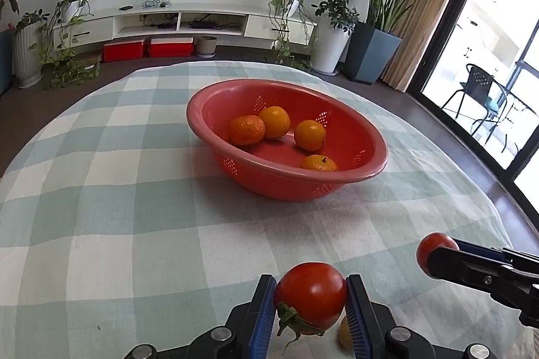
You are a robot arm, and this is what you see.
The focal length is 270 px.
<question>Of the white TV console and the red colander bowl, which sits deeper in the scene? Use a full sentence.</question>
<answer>Looking at the white TV console and the red colander bowl, the one further back is the white TV console.</answer>
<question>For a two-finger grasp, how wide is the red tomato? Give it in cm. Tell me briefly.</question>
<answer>The red tomato is roughly 2.9cm across.</answer>
